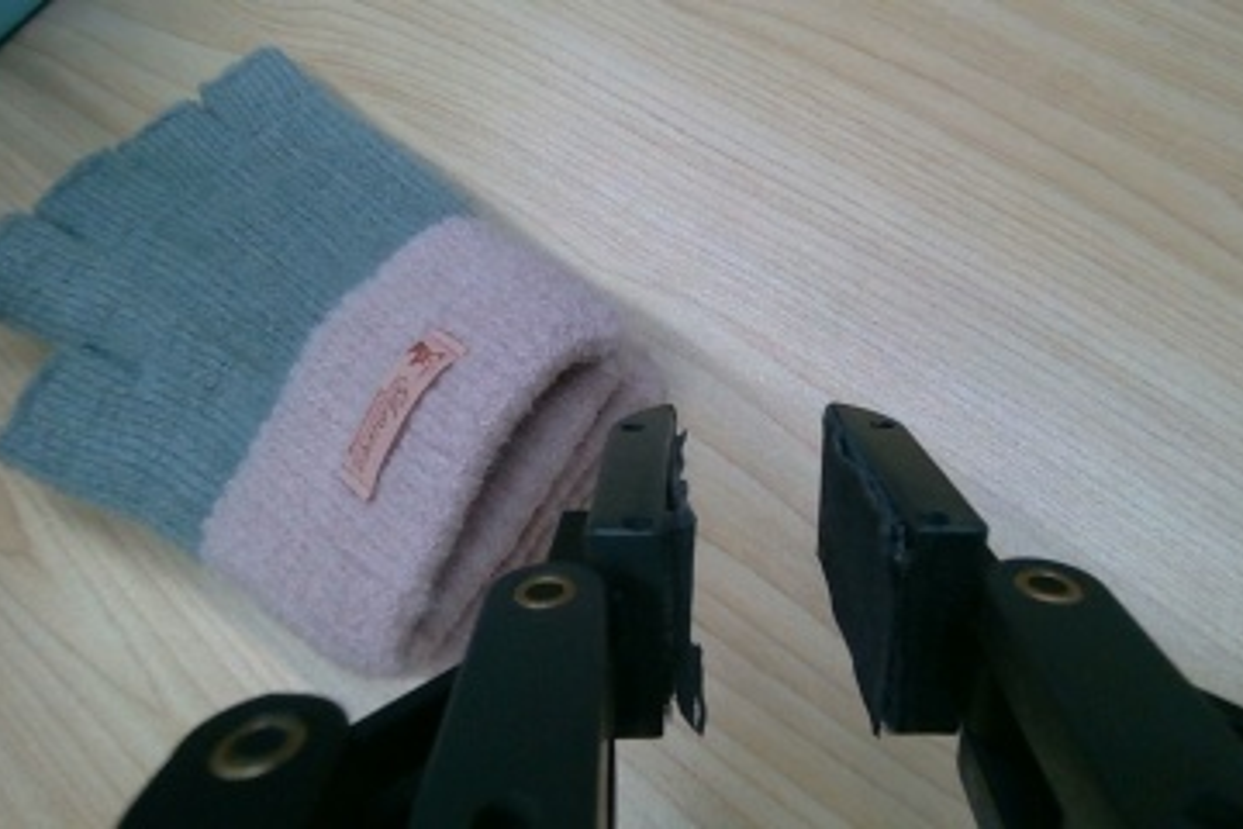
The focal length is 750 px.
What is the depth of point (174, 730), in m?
0.15
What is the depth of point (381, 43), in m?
0.21
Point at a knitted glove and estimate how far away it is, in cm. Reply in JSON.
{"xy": [236, 264], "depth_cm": 18.1}
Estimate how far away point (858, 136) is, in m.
0.19
